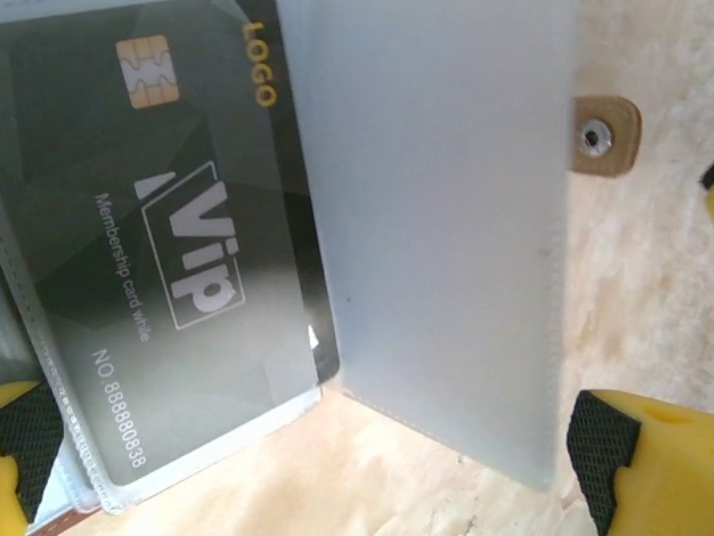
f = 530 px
> Would the dark credit card near (160, 244) be cut away before the middle if you cropped the photo bit by bit from its right side?
no
> If we want the dark credit card near (160, 244) and the pale plastic page near (452, 164) less likely to touch, which way should the dark credit card near (160, 244) be nudged sideways in the picture, right or left?
left
